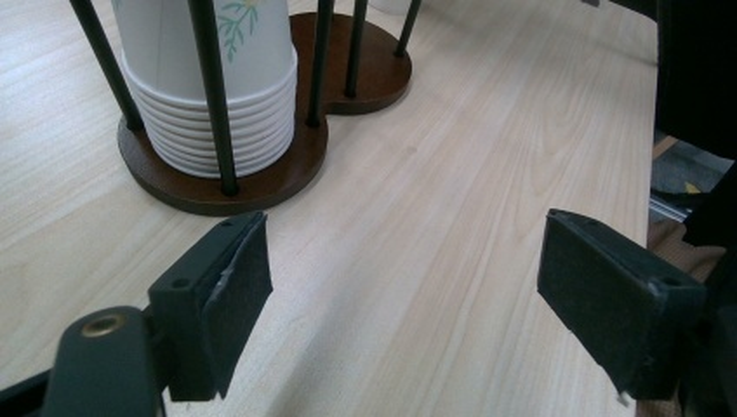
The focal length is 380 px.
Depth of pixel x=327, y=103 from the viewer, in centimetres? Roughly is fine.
~23 cm
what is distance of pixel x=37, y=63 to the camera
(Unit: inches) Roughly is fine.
~9 in
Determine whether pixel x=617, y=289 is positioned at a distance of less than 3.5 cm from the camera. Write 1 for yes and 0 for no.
0
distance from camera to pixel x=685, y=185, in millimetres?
~1365 mm
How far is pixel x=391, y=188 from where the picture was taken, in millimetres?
~214 mm
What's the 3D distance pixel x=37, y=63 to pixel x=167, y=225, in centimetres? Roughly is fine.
~14 cm
